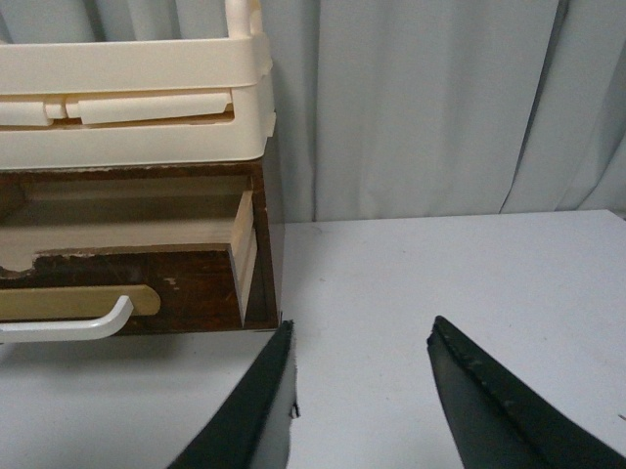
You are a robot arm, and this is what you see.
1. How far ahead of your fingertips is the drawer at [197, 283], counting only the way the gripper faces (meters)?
0.156 meters along the approach axis.
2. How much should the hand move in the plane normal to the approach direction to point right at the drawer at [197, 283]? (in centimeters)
Move the gripper 9.4 centimeters to the left and 10.2 centimeters down.
